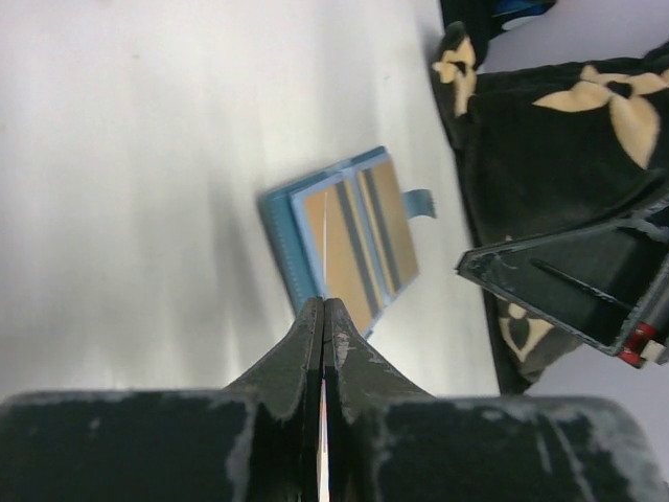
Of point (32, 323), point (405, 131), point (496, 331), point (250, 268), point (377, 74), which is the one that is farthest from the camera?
point (496, 331)

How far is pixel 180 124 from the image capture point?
183 millimetres

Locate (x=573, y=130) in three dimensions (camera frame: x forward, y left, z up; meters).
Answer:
(0.462, -0.245, 0.124)

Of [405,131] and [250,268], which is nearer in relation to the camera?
[250,268]

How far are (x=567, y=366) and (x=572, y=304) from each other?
1.791 ft

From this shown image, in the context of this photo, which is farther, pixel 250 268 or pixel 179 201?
pixel 250 268

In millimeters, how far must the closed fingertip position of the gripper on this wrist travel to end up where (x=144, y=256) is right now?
69

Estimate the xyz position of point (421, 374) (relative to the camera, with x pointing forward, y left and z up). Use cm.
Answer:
(36.0, -7.0, -9.9)

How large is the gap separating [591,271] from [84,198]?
8.86 inches

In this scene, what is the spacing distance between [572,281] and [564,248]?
17 mm

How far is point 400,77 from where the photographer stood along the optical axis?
0.398 m

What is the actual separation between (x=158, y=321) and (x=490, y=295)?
0.451m

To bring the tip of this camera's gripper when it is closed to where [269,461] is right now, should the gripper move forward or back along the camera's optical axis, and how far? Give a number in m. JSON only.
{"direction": "back", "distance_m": 0.110}

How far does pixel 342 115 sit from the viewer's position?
0.979ft

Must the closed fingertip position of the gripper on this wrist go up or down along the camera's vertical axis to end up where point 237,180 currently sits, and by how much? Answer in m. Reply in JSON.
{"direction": "up", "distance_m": 0.052}

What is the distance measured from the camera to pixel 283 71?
24.9 cm

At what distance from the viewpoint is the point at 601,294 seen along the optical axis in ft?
0.722

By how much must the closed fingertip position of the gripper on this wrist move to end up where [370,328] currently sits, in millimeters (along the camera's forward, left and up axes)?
(126, -25, -28)

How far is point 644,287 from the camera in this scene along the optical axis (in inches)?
8.52

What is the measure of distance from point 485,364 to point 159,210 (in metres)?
0.449

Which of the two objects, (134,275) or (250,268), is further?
(250,268)

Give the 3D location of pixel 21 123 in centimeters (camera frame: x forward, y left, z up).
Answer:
(13.2, 9.3, 3.8)

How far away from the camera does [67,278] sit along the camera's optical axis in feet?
0.454

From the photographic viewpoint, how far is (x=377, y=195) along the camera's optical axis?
0.994 feet

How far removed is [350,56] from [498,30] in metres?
0.557

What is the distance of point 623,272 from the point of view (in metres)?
0.220

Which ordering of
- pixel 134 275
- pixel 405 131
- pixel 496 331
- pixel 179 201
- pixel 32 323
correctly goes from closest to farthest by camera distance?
pixel 32 323
pixel 134 275
pixel 179 201
pixel 405 131
pixel 496 331
